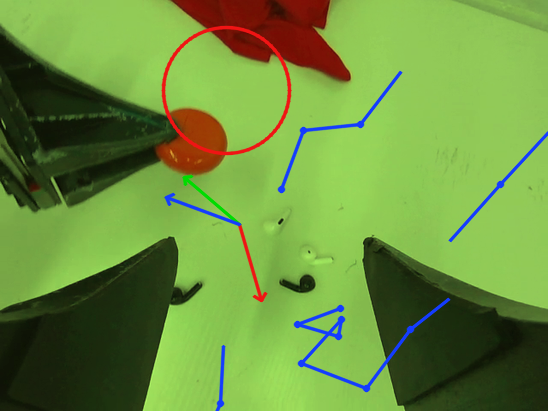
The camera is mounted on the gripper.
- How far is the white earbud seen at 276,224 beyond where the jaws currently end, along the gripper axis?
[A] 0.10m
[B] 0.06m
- A
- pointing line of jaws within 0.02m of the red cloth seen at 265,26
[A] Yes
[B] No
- B
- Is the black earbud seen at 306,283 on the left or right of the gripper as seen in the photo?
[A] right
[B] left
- A
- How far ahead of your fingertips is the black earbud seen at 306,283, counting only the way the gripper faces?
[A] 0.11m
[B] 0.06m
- B
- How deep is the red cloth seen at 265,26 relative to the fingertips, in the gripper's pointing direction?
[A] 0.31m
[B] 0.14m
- A
